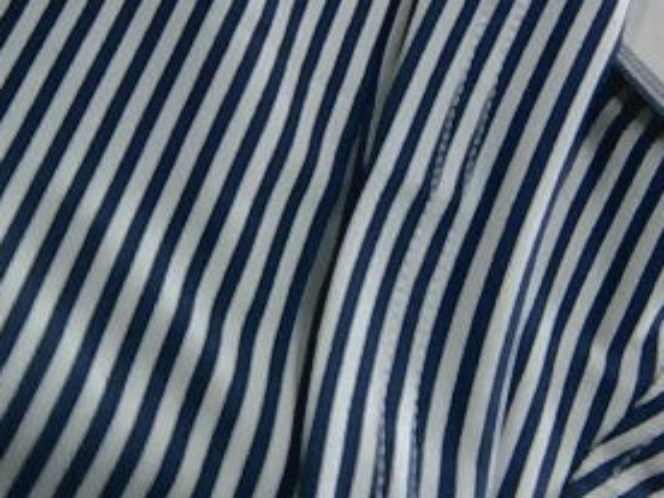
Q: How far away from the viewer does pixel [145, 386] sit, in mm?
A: 184 mm
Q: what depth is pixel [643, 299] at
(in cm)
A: 23.0 cm
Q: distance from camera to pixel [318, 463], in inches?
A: 7.4 in
